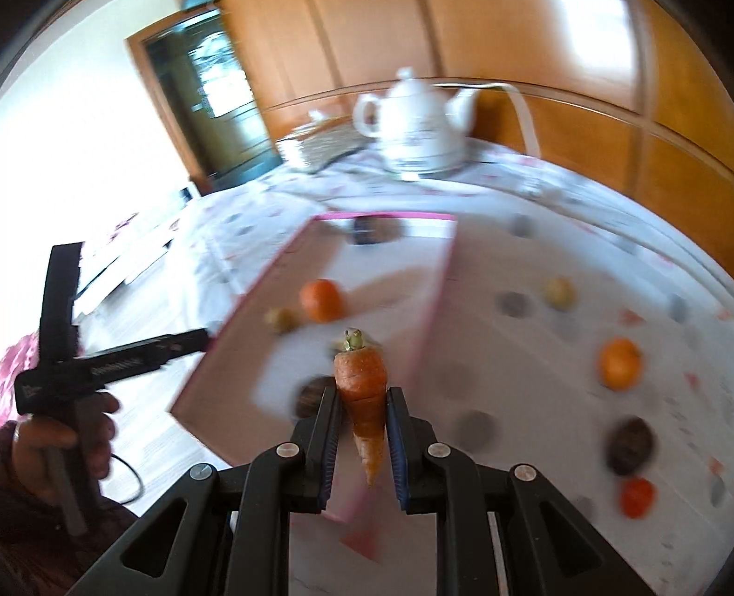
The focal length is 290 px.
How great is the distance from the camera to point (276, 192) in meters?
0.575

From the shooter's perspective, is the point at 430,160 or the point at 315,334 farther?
the point at 430,160

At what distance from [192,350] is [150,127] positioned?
2865mm

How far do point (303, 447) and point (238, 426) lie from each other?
0.169 metres

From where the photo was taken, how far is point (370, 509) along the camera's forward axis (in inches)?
5.73

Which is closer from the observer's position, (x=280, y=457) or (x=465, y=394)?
(x=280, y=457)

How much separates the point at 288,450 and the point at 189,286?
0.442 meters

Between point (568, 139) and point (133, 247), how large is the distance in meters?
2.653

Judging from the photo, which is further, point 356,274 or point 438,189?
point 438,189

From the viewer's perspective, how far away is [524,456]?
14.7 cm

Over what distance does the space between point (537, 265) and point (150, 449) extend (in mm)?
1310

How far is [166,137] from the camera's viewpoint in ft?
5.991

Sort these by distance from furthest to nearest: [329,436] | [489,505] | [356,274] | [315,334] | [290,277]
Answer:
[290,277], [356,274], [315,334], [329,436], [489,505]

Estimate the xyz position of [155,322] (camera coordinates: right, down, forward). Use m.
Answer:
(-1.220, 0.121, 1.326)

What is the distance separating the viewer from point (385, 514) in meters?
0.141

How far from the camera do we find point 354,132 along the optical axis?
61.2 cm

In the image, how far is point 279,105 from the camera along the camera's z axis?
104.2 centimetres

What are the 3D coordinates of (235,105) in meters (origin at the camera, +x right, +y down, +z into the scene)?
(-1.829, -2.778, 3.076)

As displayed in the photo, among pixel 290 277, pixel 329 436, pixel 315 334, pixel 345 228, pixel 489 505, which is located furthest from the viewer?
pixel 345 228

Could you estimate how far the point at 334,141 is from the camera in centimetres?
59.5

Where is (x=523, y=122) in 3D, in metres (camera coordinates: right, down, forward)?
(0.259, -0.297, 0.359)

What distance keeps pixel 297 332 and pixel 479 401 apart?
6.75 inches

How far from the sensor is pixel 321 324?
0.265 meters
